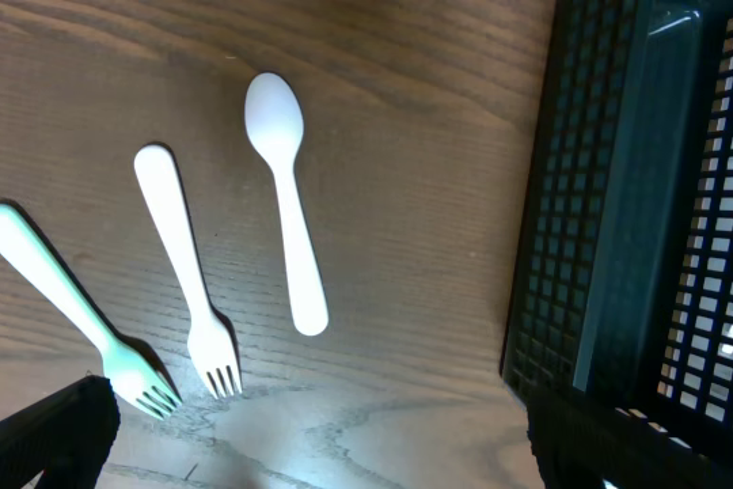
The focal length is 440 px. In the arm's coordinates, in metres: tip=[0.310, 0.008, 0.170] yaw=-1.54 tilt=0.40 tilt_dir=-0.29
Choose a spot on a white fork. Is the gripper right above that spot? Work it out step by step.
White fork: at (211, 345)
Going straight down, the gripper lands at: (276, 276)
Offset right in the picture ≈ -0.040 m
Offset up in the picture ≈ -0.042 m
Picture right, in the arm's axes = (cos(yaw), sin(yaw)) = (cos(-1.54), sin(-1.54)) = (0.031, -1.000)
Picture up, in the arm's axes = (-sin(yaw), cos(yaw)) = (1.000, 0.031)
Move = offset right · picture right + offset up · picture up = -0.040 · (0.031, -1.000) + (-0.042) · (1.000, 0.031) = (-0.043, 0.039) m
Target = tip + move = (0.310, 0.008) + (-0.043, 0.039) = (0.267, 0.047) m
Length of the move = √((-0.043)² + 0.039²) = 0.058 m
Lined up (within 0.02 m)? 0.058 ≥ 0.02, so no
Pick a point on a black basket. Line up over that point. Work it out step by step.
Black basket: at (627, 323)
Going straight down, the gripper lands at: (276, 276)
Offset right in the picture ≈ 0.241 m
Offset up in the picture ≈ -0.034 m
Picture right, in the arm's axes = (cos(yaw), sin(yaw)) = (cos(-1.54), sin(-1.54)) = (0.031, -1.000)
Picture up, in the arm's axes = (-sin(yaw), cos(yaw)) = (1.000, 0.031)
Move = offset right · picture right + offset up · picture up = 0.241 · (0.031, -1.000) + (-0.034) · (1.000, 0.031) = (-0.027, -0.242) m
Target = tip + move = (0.310, 0.008) + (-0.027, -0.242) = (0.283, -0.234) m
Length of the move = √((-0.027)² + (-0.242)²) = 0.244 m
Lined up to begin with (within 0.02 m)? 0.244 ≥ 0.02, so no
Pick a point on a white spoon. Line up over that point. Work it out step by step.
White spoon: at (274, 117)
Going straight down, the gripper lands at: (276, 276)
Offset right in the picture ≈ -0.001 m
Offset up in the picture ≈ 0.096 m
Picture right, in the arm's axes = (cos(yaw), sin(yaw)) = (cos(-1.54), sin(-1.54)) = (0.031, -1.000)
Picture up, in the arm's axes = (-sin(yaw), cos(yaw)) = (1.000, 0.031)
Move = offset right · picture right + offset up · picture up = -0.001 · (0.031, -1.000) + 0.096 · (1.000, 0.031) = (0.096, 0.004) m
Target = tip + move = (0.310, 0.008) + (0.096, 0.004) = (0.406, 0.012) m
Length of the move = √(0.096² + 0.004²) = 0.096 m
Lined up to begin with (within 0.02 m)? 0.096 ≥ 0.02, so no
